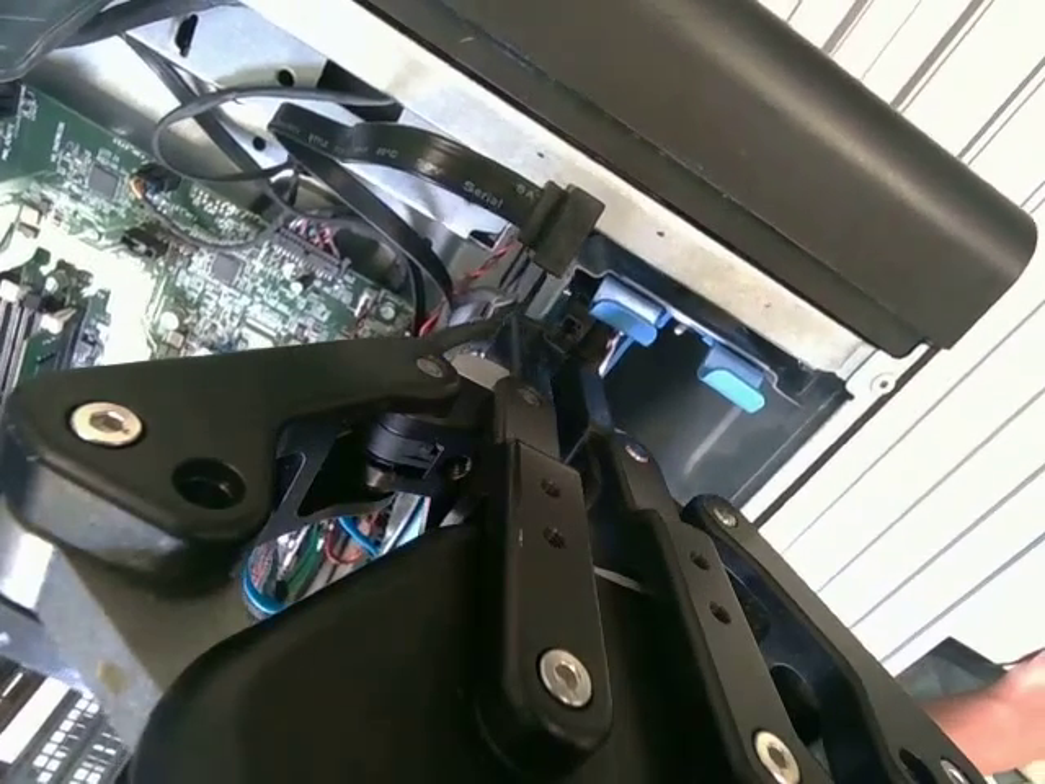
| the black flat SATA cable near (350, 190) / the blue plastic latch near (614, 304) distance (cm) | 8.9 |
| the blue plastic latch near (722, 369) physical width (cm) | 1.1 |
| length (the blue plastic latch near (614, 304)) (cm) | 1.6 |
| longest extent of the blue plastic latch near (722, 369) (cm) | 1.7 |
